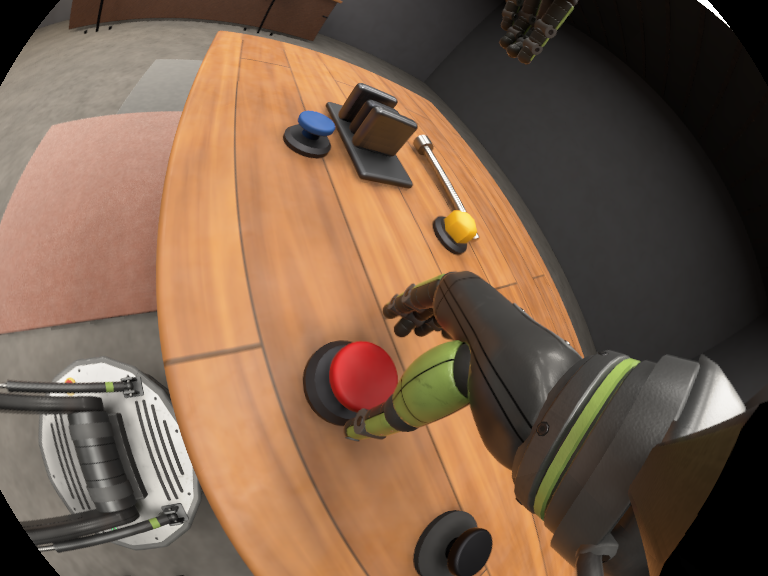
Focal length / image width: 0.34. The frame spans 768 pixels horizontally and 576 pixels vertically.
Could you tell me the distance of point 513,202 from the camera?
157.59 inches

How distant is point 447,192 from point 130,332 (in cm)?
106.8

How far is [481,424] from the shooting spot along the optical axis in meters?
0.075

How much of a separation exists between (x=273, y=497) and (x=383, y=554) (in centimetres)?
11.8

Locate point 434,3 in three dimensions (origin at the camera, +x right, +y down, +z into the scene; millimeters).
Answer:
(1193, -6720, 3427)

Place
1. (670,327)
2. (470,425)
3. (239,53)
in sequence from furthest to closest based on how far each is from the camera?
(670,327) > (239,53) > (470,425)

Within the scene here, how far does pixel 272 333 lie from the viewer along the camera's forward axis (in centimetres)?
20.0

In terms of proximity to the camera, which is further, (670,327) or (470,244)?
(670,327)

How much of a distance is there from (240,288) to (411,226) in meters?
0.262

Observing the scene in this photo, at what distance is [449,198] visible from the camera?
0.494 meters

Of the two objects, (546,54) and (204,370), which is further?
(546,54)

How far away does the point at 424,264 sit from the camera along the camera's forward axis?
1.172 ft

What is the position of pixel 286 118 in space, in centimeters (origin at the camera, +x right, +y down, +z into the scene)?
(-15.7, -27.4, 34.0)

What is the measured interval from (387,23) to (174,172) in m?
7.048

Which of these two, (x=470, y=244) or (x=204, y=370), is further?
(x=470, y=244)

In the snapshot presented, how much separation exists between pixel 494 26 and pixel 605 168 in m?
4.757

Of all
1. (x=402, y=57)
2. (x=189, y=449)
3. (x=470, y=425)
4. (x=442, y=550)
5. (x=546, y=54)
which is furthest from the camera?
(x=402, y=57)

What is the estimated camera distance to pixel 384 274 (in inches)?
11.98

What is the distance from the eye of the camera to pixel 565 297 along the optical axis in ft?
11.582

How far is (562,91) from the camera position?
3375mm

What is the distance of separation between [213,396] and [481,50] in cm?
791.7

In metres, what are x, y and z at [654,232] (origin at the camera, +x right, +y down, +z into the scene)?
(4.682, -0.961, 2.700)

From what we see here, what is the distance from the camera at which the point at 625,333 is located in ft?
10.804
